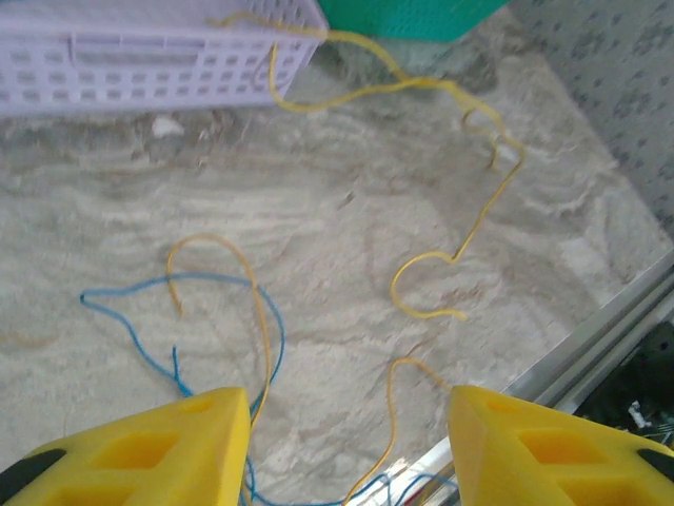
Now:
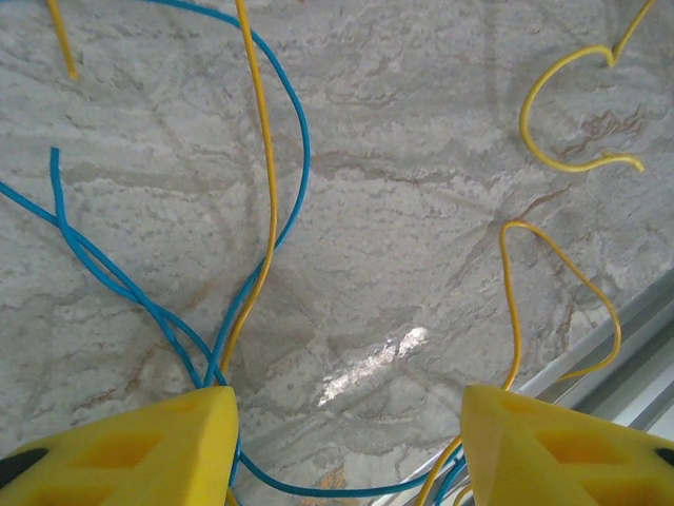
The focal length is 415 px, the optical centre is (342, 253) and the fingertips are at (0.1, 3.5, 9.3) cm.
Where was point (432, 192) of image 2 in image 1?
[352, 347]
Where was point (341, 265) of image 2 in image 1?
[304, 391]
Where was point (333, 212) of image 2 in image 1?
[298, 363]
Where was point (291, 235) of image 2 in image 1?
[277, 376]
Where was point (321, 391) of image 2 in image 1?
[296, 462]
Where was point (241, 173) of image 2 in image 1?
[251, 348]
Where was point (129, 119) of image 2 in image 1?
[200, 328]
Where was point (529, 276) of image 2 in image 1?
[415, 391]
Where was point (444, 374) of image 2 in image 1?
[367, 451]
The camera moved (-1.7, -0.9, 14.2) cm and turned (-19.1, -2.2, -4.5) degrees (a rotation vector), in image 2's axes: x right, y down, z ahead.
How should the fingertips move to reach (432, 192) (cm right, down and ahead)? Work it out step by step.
In image 1: (352, 347)
Lens distortion: small
Corrected for the turn = (352, 347) rotated by (19.1, 2.2, 4.5) degrees = (366, 208)
Disparity in x = 366 - 432 = -66 px
Pixels from centre = 366 - 342 = 24 px
Depth = (focal length * move right - pixels from centre * move ahead) / disparity = (415 * (-1.7) - 24 * 14.2) / (-66) = (-705.5 - 340.8) / (-66) = -1046.3 / (-66) = 15.9 cm
Right of the camera = (x - centre x) * depth / focal length = (432 - 342) * 15.9 / 415 = 3.4 cm
Down from the camera = (y - centre y) * depth / focal length = (192 - 253) * 15.9 / 415 = -2.3 cm
Offset = (right, down, depth) - fingertips = (3.4, -2.3, 15.9) - (0.1, 3.5, 9.3) = (3.3, -5.8, 6.6) cm
Is that point where the fingertips would close? no
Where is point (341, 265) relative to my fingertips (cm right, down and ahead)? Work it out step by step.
In image 1: (304, 391)
Lens distortion: small
Corrected for the turn = (304, 391) rotated by (19.1, 2.2, 4.5) degrees = (317, 245)
Disparity in x = 317 - 341 = -24 px
Pixels from centre = 317 - 342 = -25 px
Depth = (focal length * move right - pixels from centre * move ahead) / disparity = (415 * (-1.7) - (-25) * 14.2) / (-24) = (-705.5 - (-355)) / (-24) = -350.5 / (-24) = 14.6 cm
Right of the camera = (x - centre x) * depth / focal length = (341 - 342) * 14.6 / 415 = 0.0 cm
Down from the camera = (y - centre y) * depth / focal length = (265 - 253) * 14.6 / 415 = 0.4 cm
Offset = (right, down, depth) - fingertips = (0.0, 0.4, 14.6) - (0.1, 3.5, 9.3) = (-0.1, -3.1, 5.3) cm
Is that point where the fingertips would close? no
